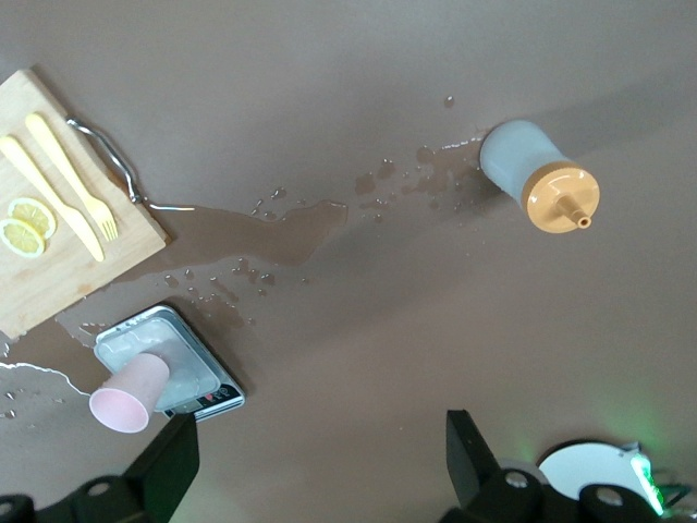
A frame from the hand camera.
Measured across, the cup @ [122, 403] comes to 68 millimetres.
